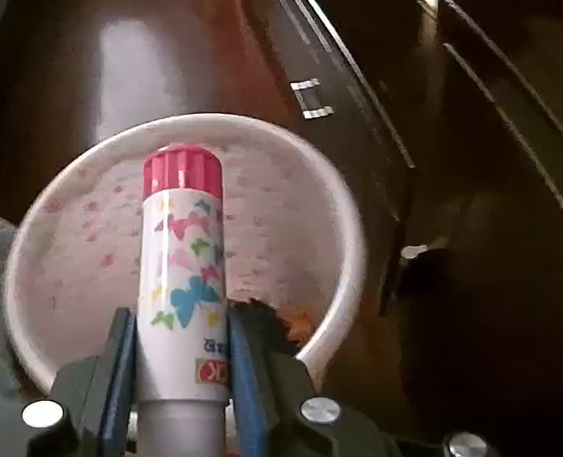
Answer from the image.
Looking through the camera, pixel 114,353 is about 3.7 inches away.
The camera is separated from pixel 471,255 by 11.7 inches.
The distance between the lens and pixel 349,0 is 20.7 inches.
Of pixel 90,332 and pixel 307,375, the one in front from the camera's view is pixel 307,375.
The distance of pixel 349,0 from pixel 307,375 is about 20.8 inches.
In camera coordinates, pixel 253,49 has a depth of 44.2 inches.
